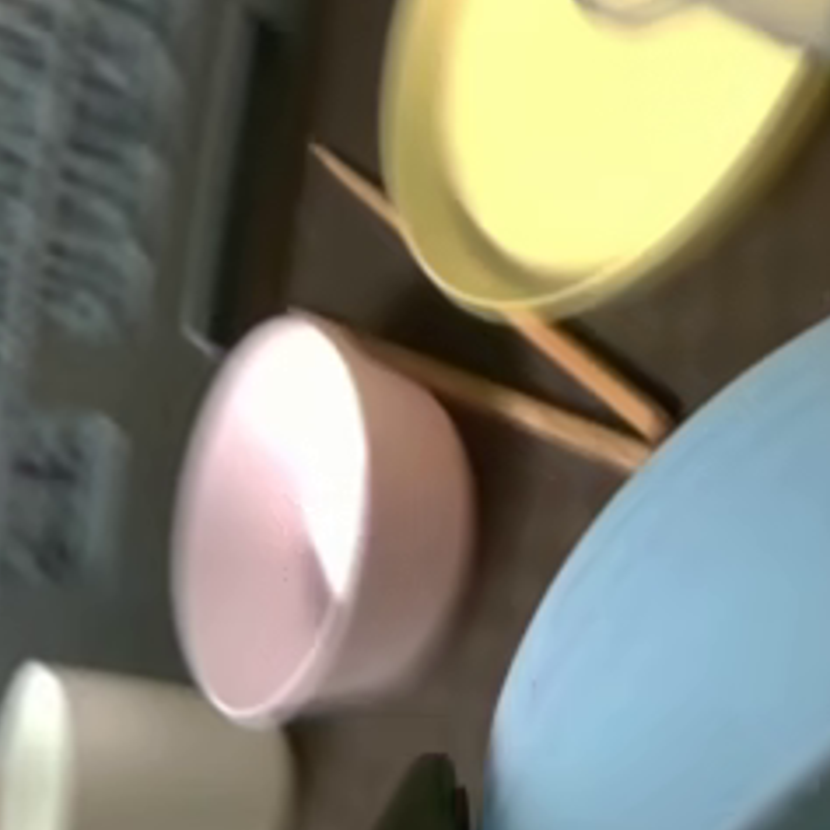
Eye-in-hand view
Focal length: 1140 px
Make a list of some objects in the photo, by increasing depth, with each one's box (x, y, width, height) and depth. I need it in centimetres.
- wooden chopstick: [312, 315, 339, 158], 29.1 cm
- wooden chopstick: [312, 144, 357, 301], 30.7 cm
- pink cup: [172, 315, 301, 410], 38.8 cm

